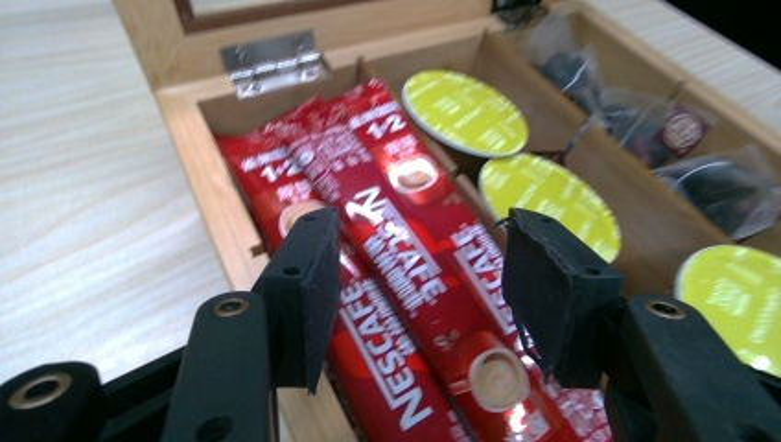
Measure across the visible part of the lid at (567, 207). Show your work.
Real size ≈ 5.3 cm
Edges: (479, 173), (617, 226)
Size in the image = √((617 - 479)² + (226 - 173)²) = 148 px
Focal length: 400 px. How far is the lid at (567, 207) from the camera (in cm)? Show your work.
Depth = focal length × real size / size in the image = 400 × 5.3 / 148 = 14.3 cm
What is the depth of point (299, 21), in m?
0.16
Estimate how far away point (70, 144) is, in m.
0.22
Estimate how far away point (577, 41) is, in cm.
22.3
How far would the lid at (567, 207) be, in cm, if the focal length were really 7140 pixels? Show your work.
Depth = focal length × real size / size in the image = 7140 × 5.3 / 148 = 255.7 cm
